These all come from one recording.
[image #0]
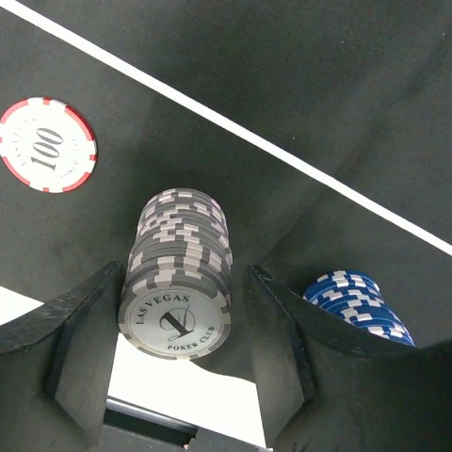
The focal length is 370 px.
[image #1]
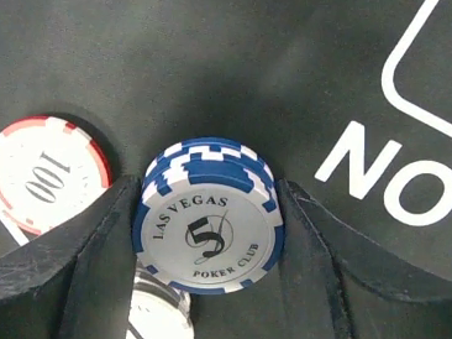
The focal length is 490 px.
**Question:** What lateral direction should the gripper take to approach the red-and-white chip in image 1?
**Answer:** left

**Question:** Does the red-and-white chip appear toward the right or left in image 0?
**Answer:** left

